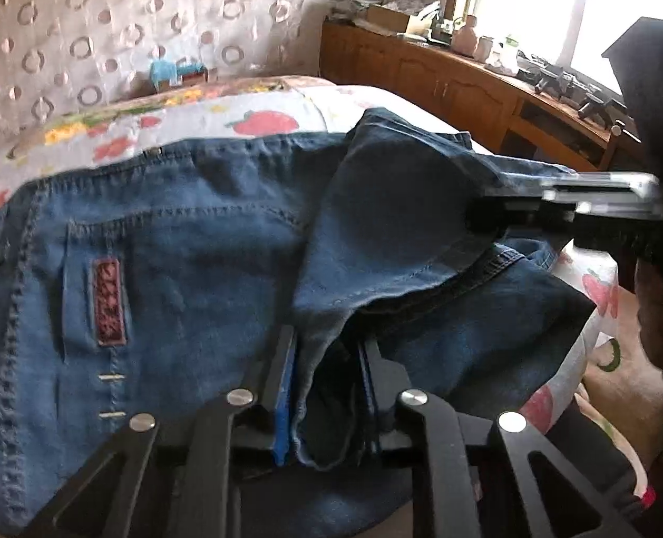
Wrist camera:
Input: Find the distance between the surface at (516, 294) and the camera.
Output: 14.9 centimetres.
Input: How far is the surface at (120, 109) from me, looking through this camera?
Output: 98.3 centimetres.
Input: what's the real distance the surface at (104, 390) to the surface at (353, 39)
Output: 210.5 centimetres.
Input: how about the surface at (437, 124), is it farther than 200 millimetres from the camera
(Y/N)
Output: Y.
